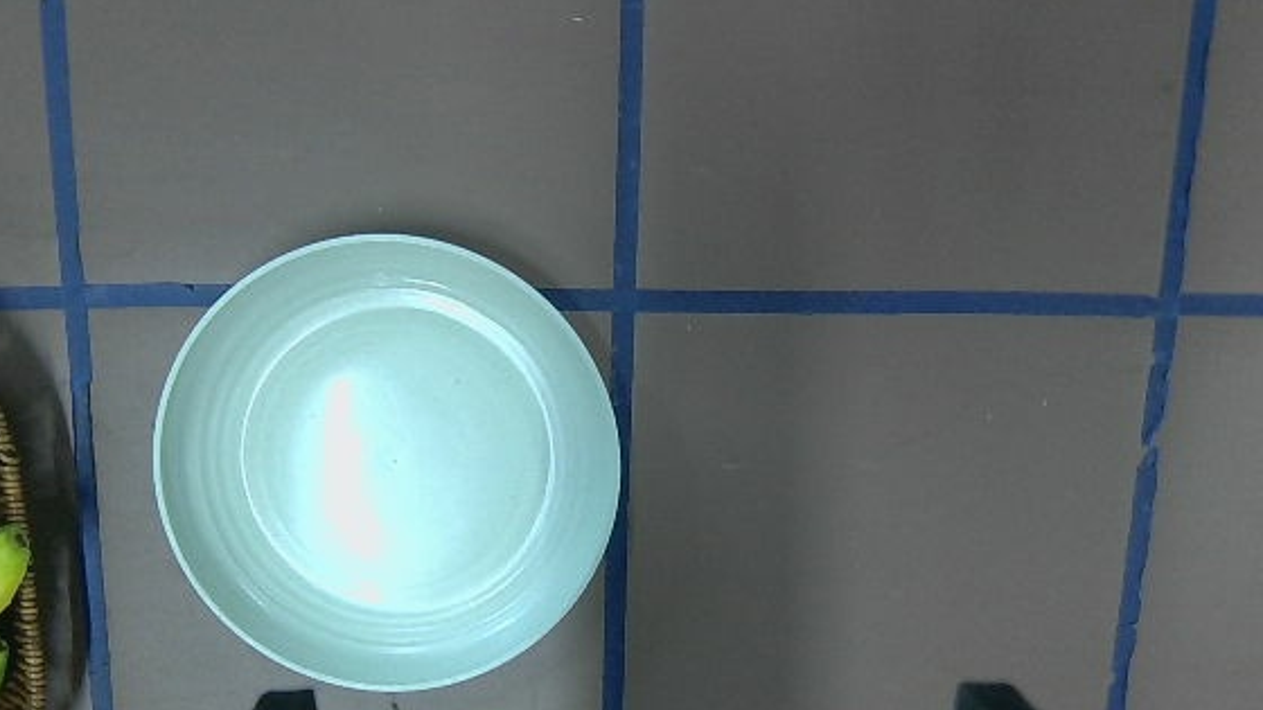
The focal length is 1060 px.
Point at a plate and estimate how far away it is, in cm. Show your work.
Location: (389, 460)
Edge pixels: (221, 299), (550, 627)
Size in the image = √((550 - 221)² + (627 - 299)²) = 465 px
Real size ≈ 19.5 cm
Depth = focal length · real size / size in the image = 1060 · 19.5 / 465 = 44.5 cm
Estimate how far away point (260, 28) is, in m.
0.435
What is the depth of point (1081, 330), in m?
0.462
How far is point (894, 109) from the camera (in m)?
0.443
